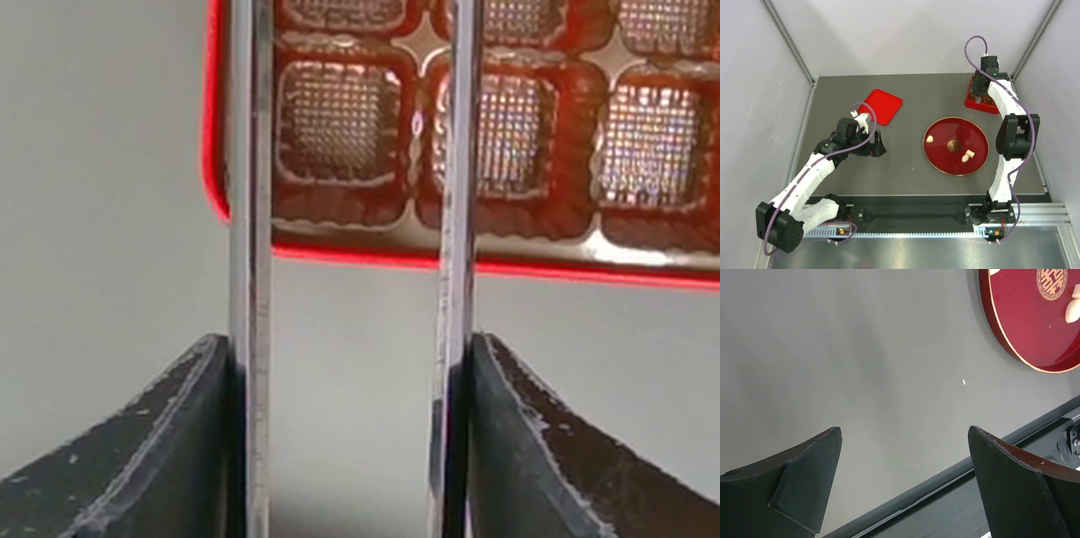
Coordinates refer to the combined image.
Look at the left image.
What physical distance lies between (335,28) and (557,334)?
10.7cm

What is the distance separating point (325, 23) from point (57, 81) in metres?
0.079

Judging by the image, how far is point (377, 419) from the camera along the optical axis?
28.3 cm

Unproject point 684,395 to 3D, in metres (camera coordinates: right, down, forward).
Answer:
(0.094, 0.037, 0.277)

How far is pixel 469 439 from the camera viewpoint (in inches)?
5.42

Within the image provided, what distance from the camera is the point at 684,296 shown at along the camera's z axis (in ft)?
0.892

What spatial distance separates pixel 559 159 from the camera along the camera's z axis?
255mm

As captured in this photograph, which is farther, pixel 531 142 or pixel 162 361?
pixel 162 361

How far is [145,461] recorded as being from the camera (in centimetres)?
9.4

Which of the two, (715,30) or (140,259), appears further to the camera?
(140,259)

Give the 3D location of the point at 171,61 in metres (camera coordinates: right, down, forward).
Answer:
(-0.053, -0.058, 0.267)

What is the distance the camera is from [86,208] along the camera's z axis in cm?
27.6

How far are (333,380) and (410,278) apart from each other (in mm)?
38

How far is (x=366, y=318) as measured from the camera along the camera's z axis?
0.277 meters

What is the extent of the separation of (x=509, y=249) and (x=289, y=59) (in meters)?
0.083

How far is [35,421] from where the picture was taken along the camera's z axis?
288mm

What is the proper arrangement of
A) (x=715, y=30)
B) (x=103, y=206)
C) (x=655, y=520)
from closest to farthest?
(x=655, y=520), (x=715, y=30), (x=103, y=206)

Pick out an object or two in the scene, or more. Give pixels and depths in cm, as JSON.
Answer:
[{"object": "red chocolate box", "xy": [640, 274], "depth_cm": 21.1}]
